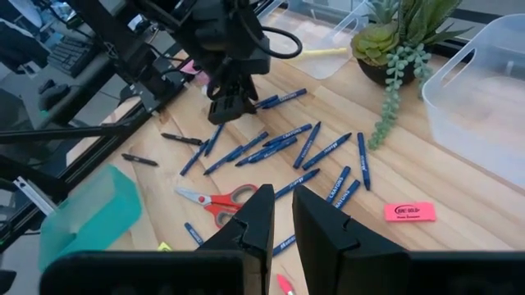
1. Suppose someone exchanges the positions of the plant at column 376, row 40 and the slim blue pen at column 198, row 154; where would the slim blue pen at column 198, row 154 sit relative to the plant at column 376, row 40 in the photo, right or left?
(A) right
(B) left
A
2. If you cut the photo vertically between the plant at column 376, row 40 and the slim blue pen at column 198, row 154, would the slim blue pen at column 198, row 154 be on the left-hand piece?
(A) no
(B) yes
B
